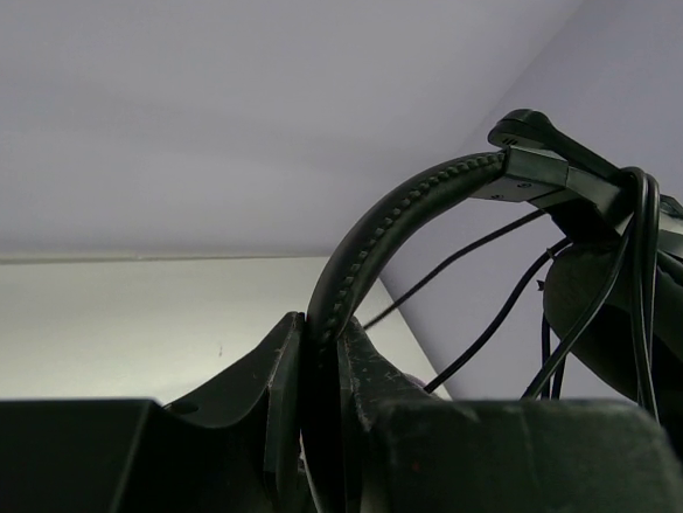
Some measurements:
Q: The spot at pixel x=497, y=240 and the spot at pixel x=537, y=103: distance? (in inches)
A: 10.0
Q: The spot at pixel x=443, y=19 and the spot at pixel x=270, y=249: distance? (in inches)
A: 20.1
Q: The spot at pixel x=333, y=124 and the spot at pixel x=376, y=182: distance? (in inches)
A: 7.9
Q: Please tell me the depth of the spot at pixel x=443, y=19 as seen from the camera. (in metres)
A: 0.672
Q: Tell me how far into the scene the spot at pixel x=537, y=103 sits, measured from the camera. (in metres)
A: 0.819
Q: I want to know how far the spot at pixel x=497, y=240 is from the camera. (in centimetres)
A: 87.9
